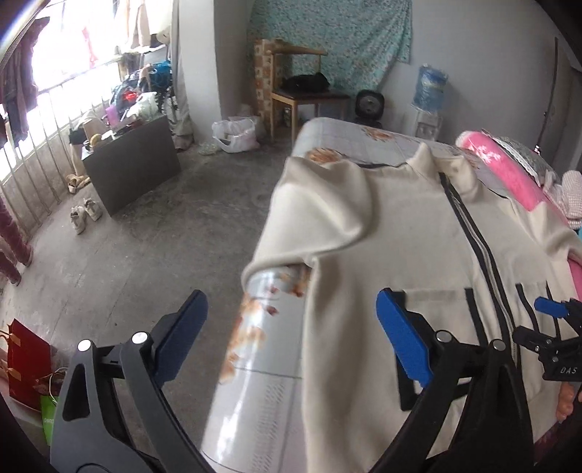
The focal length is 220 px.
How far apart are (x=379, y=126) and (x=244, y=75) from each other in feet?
3.78

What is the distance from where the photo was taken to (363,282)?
7.95 inches

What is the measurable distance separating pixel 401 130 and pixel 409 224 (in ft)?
6.08

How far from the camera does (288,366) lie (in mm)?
158

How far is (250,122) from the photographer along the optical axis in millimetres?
1388

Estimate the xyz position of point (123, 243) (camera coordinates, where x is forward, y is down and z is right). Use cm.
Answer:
(86.6, 5.4, -82.9)

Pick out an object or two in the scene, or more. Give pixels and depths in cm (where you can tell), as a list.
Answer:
- dark cabinet (130, 163): 96.1 cm
- concrete floor (146, 247): 85.3 cm
- bed (338, 134): 49.1 cm
- floral sheet (254, 328): 18.2 cm
- water dispenser (430, 95)

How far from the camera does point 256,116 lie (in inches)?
59.67

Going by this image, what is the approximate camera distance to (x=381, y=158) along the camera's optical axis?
1.376ft

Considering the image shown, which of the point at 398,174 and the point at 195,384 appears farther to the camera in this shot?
the point at 195,384

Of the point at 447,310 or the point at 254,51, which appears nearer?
the point at 447,310

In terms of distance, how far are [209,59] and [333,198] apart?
150.7 cm

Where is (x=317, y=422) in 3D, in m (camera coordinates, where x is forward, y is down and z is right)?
(0.117, 0.137, 0.018)

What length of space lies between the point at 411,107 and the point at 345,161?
5.559 feet

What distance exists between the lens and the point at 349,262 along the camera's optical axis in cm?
21.6

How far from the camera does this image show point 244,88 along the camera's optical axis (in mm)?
1496

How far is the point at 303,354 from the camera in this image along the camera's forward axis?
0.16m

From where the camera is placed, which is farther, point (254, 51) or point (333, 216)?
point (254, 51)
